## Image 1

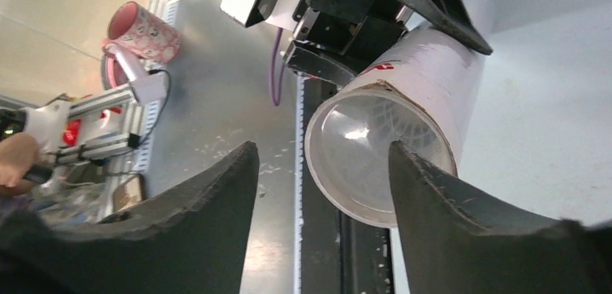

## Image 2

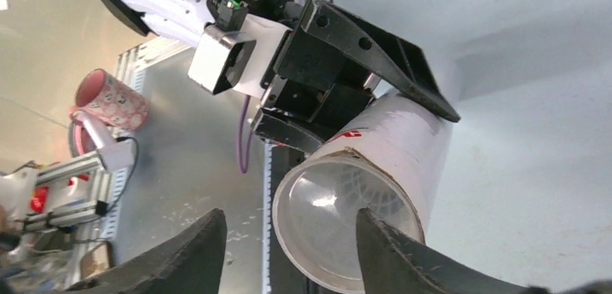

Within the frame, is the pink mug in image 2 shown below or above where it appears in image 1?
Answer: below
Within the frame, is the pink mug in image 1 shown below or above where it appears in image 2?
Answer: above
